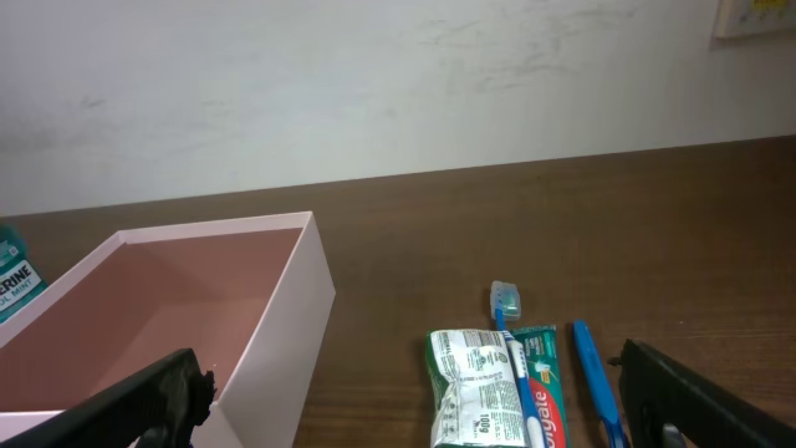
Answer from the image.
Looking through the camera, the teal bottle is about 343mm away.
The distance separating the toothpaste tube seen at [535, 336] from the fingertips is 236mm.
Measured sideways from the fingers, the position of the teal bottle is 321mm left.
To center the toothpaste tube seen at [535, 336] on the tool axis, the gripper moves 104mm right and 131mm down.
